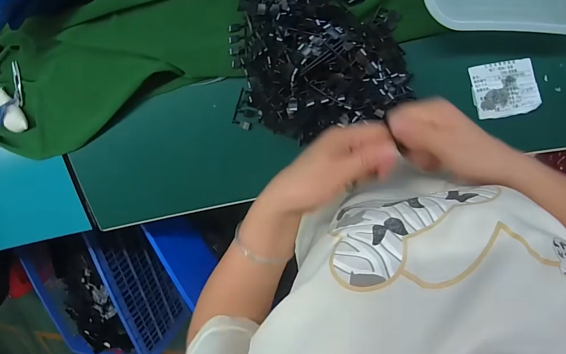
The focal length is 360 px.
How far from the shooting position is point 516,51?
367mm

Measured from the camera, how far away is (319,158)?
272 millimetres

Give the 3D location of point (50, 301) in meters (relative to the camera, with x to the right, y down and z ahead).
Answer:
(-1.243, 0.641, 1.513)

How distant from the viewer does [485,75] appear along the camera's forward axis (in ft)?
1.294

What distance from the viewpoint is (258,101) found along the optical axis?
1.574 ft

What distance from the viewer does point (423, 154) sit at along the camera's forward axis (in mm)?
252

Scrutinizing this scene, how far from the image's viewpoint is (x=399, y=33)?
1.365ft

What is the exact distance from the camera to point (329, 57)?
0.384 metres

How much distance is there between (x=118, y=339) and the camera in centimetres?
146.8

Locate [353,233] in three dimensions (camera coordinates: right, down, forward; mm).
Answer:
(46, 35, 225)

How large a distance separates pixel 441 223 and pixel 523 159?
10.8 centimetres

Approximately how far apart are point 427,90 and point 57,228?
998 mm

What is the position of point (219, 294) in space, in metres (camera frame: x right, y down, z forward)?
(-0.061, 0.115, 0.330)

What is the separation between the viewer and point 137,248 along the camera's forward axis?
1.453 meters
